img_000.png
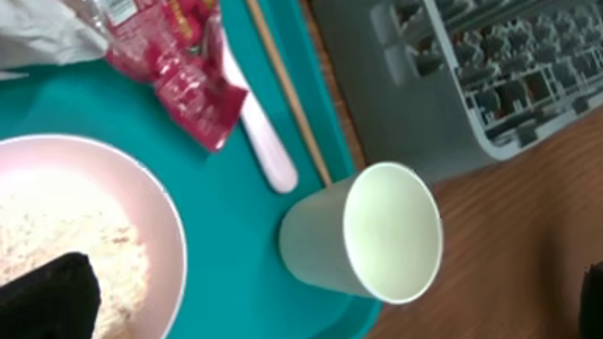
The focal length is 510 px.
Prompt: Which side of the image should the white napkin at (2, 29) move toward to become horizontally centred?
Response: Right

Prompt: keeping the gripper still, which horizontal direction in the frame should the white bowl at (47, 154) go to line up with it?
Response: Right

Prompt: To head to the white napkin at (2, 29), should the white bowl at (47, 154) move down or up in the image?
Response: Up

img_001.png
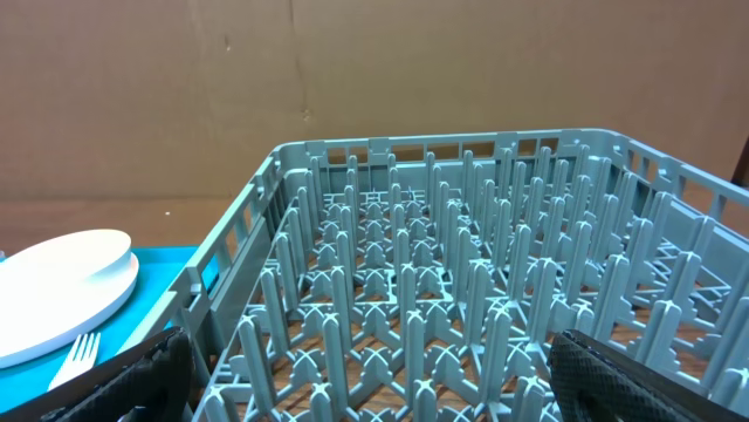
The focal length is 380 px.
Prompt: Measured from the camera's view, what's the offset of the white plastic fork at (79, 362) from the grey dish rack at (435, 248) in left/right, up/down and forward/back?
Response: Left by 32.3 centimetres / down by 8.5 centimetres / back by 12.1 centimetres

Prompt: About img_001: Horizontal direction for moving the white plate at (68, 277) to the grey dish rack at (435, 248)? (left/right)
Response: Right

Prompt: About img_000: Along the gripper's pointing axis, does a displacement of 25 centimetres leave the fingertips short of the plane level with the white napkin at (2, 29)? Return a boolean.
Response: False

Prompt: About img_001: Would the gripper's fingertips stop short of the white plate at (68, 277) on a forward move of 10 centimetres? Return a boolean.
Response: True

